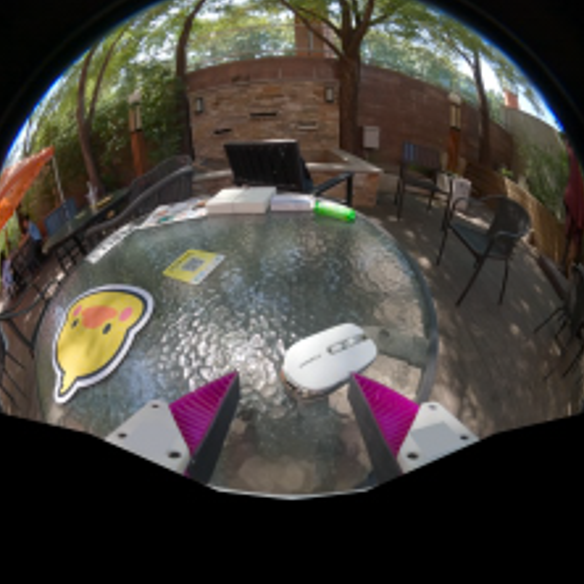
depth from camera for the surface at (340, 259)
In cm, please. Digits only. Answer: 36.3
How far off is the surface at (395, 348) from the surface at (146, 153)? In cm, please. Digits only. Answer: 393.7
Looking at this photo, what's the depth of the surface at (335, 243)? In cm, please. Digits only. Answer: 40.1
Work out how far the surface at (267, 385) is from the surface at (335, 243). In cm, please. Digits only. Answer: 28.1
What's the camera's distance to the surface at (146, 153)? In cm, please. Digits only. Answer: 249.1
